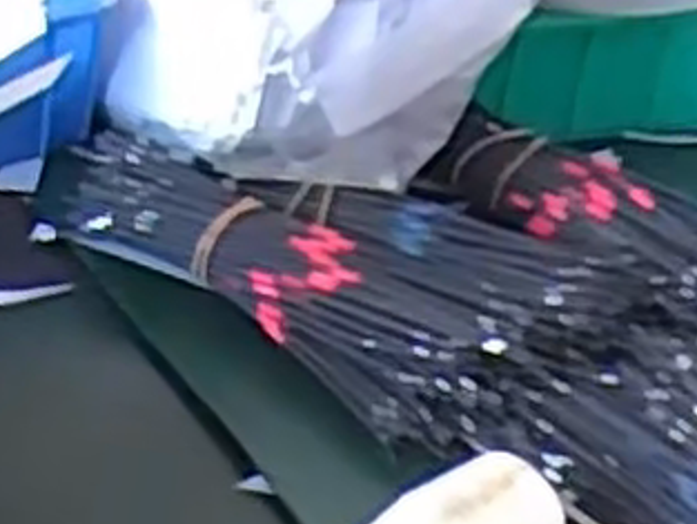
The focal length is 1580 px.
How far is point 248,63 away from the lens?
715 mm

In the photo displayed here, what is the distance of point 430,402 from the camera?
0.624 metres

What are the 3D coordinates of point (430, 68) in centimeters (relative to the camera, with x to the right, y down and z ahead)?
(3.6, -8.7, 72.9)

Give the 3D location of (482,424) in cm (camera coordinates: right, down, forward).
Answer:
(5.1, 6.4, 62.8)

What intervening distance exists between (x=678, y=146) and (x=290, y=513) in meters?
0.394

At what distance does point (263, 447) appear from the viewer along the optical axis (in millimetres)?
611

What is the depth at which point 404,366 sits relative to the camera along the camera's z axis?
2.055ft

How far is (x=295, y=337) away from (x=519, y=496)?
144 millimetres

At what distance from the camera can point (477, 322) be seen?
64.6cm

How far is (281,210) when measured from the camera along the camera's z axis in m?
0.707

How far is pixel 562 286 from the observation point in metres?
0.693

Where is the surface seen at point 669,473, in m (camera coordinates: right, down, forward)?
(0.115, 0.078, 0.598)

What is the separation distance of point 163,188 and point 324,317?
10.3cm

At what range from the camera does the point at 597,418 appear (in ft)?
2.036

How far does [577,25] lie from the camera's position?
82.4 centimetres

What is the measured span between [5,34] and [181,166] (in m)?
0.250
